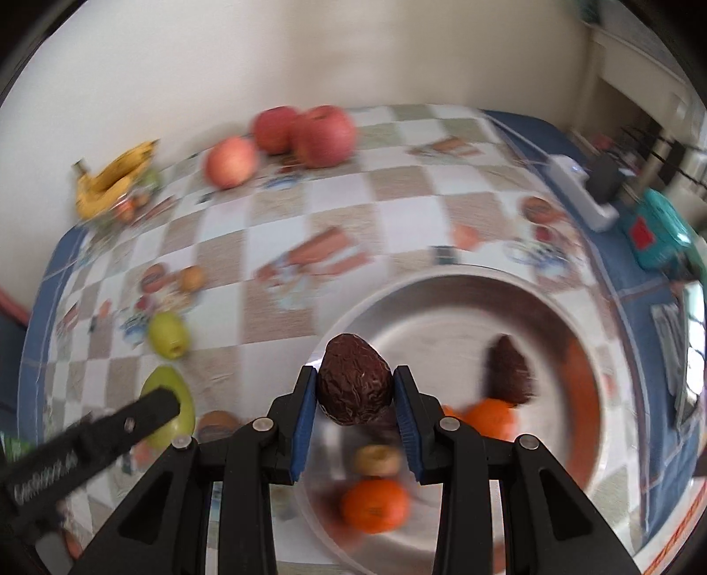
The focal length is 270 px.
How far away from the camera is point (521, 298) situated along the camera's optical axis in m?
0.173

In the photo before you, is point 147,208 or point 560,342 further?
point 147,208

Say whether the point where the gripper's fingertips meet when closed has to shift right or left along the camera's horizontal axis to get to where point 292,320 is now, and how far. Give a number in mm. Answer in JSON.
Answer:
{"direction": "left", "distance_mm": 48}

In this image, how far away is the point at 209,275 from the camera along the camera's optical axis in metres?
0.241

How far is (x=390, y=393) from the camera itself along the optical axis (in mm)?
115

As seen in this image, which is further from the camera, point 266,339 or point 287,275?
point 287,275

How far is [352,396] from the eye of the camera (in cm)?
11.0

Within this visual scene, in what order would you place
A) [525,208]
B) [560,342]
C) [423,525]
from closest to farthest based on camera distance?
[423,525]
[560,342]
[525,208]

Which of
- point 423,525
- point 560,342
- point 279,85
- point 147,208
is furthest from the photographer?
point 147,208

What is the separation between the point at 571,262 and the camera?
0.201m

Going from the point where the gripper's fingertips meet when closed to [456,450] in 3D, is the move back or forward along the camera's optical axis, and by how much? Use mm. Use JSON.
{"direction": "back", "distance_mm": 65}

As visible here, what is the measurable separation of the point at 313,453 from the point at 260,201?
0.824 ft

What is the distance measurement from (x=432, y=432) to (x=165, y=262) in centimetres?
31.7

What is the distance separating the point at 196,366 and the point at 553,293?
1.058 ft

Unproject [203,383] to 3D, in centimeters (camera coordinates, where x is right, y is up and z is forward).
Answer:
(-12.5, -6.6, 19.7)

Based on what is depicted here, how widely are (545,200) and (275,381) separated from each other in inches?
12.74

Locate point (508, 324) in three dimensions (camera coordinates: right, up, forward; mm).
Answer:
(120, -16, 185)

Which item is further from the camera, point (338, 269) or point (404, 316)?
point (338, 269)

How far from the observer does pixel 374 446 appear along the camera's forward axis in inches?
6.00

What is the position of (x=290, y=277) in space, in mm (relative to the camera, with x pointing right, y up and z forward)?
(-52, 22, 227)

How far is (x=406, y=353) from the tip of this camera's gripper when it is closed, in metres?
0.072

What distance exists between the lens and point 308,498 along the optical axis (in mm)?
130

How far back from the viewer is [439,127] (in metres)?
0.313

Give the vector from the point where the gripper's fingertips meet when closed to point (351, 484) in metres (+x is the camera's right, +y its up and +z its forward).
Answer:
(-0.002, -0.084, 0.024)

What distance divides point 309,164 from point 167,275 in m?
0.206

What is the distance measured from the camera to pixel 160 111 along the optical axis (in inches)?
11.11

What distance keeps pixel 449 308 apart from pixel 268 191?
232 millimetres
